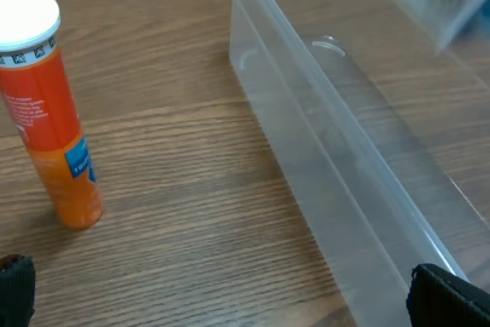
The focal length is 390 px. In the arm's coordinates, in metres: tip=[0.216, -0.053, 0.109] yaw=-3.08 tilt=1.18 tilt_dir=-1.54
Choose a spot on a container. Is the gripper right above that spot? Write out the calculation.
Container: at (7, 21)
Going straight down, the gripper lands: below the image
Error right in the image ≈ -0.073 m
Error up in the image ≈ 0.080 m
Image right, in the arm's axes = (cos(yaw), sin(yaw)) = (cos(-3.08), sin(-3.08)) = (-0.998, -0.062)
Image up, in the arm's axes = (-sin(yaw), cos(yaw)) = (0.062, -0.998)
Move = error right × image right + error up × image up = -0.073 × (-0.998, -0.062) + 0.080 × (0.062, -0.998) = (0.078, -0.075) m
New position = tip + move = (0.216, -0.053) + (0.078, -0.075) = (0.294, -0.128) m
Length of the move = √(0.078² + (-0.075)²) = 0.108 m
Lined up (within 0.02 m)? 0.108 ≥ 0.02, so no
